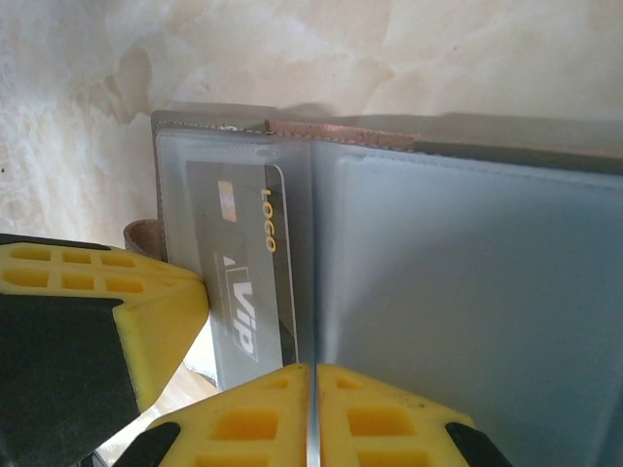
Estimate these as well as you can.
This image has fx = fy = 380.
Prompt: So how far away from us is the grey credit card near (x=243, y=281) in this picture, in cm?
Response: about 11.4 centimetres

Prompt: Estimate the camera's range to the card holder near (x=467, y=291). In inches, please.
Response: about 2.8 inches

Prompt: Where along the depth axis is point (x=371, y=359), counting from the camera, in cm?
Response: about 9.2 centimetres

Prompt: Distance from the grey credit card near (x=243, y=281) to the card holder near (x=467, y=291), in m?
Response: about 0.065 metres

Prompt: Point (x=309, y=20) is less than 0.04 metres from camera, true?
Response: no

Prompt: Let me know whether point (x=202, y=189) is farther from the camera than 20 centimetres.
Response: no

